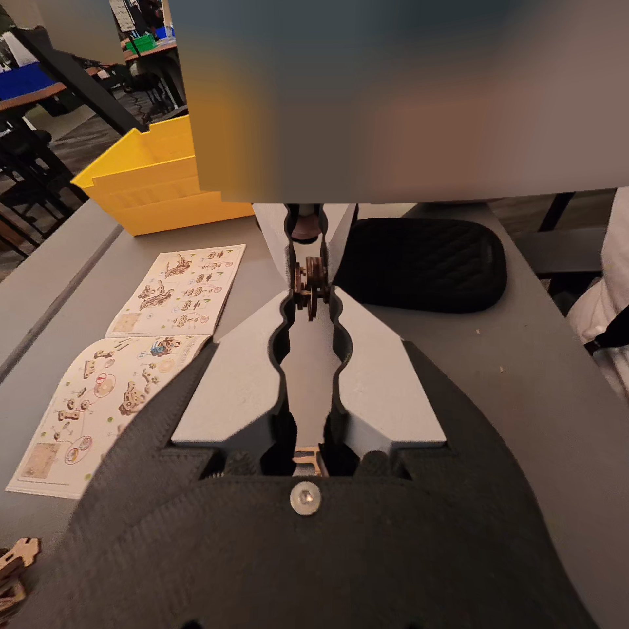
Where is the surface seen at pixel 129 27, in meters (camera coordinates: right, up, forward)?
(-1.945, 3.019, 2.775)

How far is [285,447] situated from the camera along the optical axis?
0.20 m

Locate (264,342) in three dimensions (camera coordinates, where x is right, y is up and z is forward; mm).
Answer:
(-18, -10, 95)

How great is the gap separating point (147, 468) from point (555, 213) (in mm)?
858

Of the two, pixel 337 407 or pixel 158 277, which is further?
pixel 158 277

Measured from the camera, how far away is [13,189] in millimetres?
1740

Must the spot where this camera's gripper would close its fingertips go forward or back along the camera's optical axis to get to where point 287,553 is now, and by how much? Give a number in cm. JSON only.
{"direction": "back", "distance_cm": 10.9}

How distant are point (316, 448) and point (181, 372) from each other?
14.8 centimetres

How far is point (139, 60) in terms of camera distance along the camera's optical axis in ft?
10.14

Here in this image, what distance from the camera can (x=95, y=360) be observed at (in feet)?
0.90

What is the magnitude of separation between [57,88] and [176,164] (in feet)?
7.01

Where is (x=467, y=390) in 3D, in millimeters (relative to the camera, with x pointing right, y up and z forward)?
(119, -59, 204)

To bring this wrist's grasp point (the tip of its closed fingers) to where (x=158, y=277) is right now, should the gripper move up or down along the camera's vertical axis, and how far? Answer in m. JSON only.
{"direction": "up", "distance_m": 0.037}

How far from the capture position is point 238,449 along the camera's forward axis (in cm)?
6.5

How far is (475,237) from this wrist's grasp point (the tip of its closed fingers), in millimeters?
218

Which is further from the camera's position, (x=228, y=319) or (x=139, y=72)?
(x=139, y=72)

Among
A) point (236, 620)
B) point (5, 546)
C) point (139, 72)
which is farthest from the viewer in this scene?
point (139, 72)

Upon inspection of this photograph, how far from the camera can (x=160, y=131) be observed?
495 millimetres

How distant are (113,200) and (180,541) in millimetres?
490

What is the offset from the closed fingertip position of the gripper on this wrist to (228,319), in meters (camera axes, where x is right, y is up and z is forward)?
(-0.096, -0.020, 0.143)

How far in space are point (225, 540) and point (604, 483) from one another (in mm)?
229

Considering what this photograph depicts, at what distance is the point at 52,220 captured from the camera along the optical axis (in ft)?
7.49

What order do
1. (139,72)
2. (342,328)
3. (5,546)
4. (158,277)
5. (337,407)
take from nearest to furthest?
(337,407) < (342,328) < (5,546) < (158,277) < (139,72)

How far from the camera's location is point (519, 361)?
0.21 m

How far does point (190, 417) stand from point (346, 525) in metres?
0.05

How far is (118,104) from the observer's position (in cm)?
106.2

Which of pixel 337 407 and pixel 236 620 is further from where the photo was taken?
pixel 337 407
